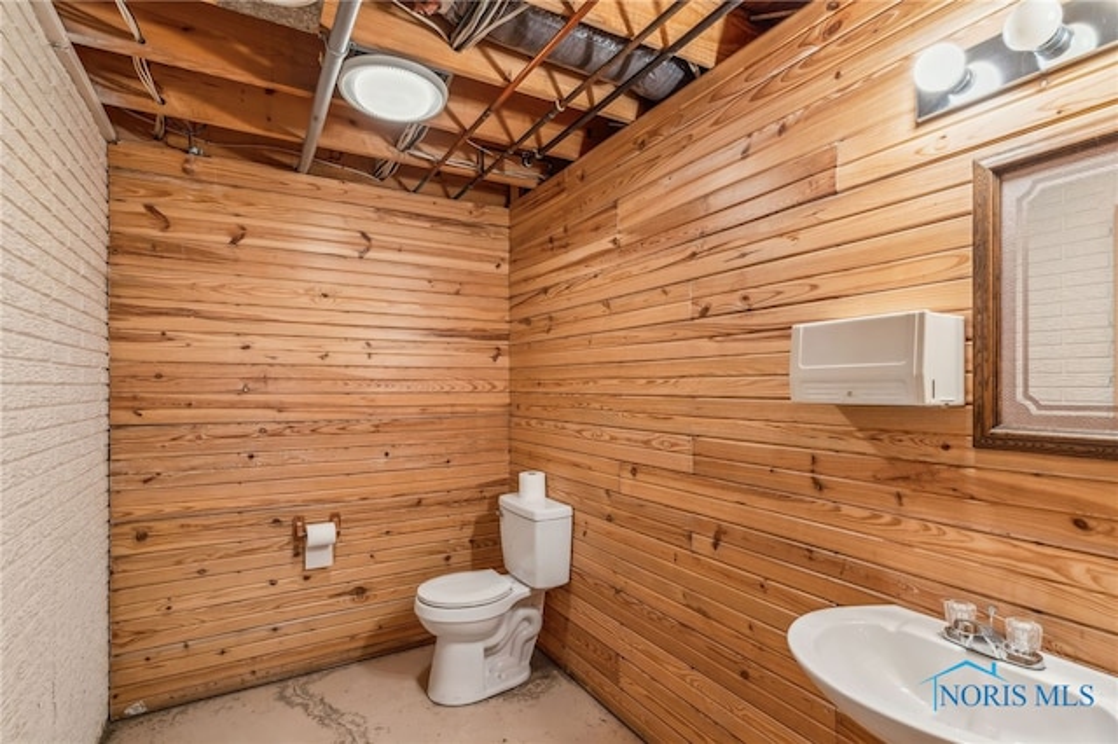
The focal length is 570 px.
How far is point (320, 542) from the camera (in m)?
2.801
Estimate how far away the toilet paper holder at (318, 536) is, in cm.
280.6
